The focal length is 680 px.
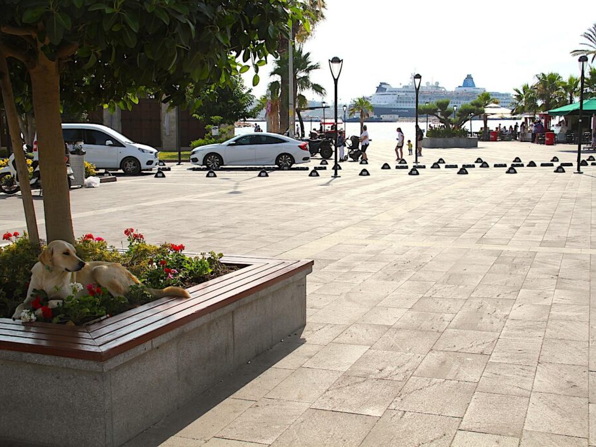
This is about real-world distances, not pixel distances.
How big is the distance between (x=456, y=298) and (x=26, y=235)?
385 cm

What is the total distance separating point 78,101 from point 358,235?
5072 mm

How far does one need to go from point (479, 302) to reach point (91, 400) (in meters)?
3.94

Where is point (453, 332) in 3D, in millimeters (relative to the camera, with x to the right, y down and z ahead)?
(1228, 862, 5334)

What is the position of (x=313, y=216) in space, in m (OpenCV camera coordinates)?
(0.28, -0.12, 11.99)

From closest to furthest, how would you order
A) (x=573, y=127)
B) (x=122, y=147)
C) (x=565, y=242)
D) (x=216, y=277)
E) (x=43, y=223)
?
1. (x=216, y=277)
2. (x=565, y=242)
3. (x=43, y=223)
4. (x=122, y=147)
5. (x=573, y=127)

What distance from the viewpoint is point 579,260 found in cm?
804

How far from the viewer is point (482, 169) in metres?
24.3

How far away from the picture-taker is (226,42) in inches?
166

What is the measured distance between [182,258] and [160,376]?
1492mm

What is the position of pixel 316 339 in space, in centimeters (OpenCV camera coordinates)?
(15, 90, 523)

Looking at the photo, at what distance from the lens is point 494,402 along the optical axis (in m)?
3.99

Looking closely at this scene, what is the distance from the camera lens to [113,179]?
20.4 metres

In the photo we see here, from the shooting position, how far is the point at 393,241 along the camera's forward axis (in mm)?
9439

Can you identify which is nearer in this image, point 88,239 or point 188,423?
point 188,423

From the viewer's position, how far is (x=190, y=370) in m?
4.05

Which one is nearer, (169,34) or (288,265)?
(169,34)

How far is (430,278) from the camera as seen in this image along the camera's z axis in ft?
23.6

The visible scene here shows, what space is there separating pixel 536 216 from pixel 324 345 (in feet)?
26.1

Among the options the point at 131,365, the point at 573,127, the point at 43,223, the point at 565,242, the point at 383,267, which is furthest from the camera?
the point at 573,127

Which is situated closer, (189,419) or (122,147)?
(189,419)

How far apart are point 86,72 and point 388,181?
1485 centimetres

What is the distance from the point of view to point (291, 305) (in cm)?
535
